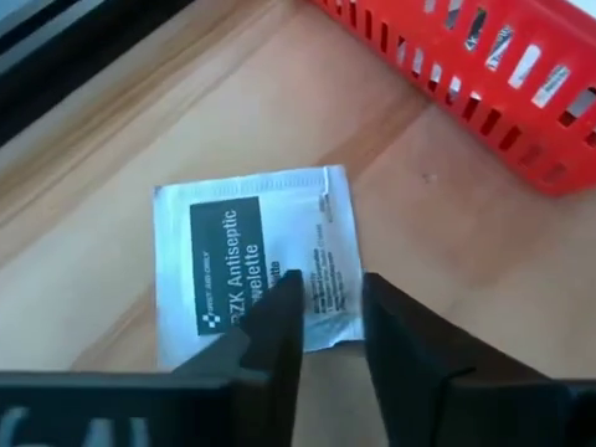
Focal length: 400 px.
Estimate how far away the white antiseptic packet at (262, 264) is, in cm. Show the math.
Actual span ≈ 5.3 cm
Opposite edges: (156, 278), (358, 253)
Span in the image = √((358 - 156)² + (278 - 253)²) = 204 px
Depth = focal length · actual span / span in the image = 400 · 5.3 / 204 = 10.4 cm
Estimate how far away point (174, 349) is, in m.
0.098
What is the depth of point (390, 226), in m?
0.106
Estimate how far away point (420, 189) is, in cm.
10.9
